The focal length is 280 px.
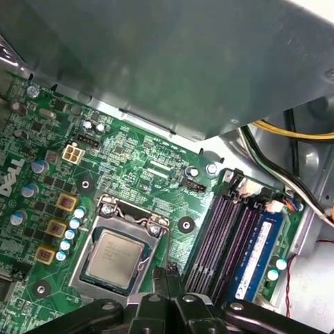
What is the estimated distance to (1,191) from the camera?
0.17m

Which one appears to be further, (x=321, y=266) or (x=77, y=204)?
(x=321, y=266)

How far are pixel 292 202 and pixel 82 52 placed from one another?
0.544ft

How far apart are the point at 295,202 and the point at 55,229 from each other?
166 mm

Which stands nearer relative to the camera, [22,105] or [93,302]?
[93,302]

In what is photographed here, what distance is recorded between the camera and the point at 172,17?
73mm

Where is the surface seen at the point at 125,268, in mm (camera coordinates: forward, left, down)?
(182, 28, 68)

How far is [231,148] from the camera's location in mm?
212

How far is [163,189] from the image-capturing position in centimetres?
19.3

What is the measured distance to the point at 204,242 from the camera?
0.631 ft

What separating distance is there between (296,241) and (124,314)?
0.17m

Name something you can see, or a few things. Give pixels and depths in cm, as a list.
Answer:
- green motherboard (156, 175): 19.3 cm
- small silvery-grey square cpu (113, 256): 18.0 cm

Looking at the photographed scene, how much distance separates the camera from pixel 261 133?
21.8cm

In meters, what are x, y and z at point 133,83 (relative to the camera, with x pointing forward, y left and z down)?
(0.134, 0.016, -0.041)

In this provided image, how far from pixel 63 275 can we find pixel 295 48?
181 millimetres

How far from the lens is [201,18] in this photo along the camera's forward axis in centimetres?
6.9

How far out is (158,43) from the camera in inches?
3.49

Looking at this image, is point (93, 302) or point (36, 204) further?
point (36, 204)
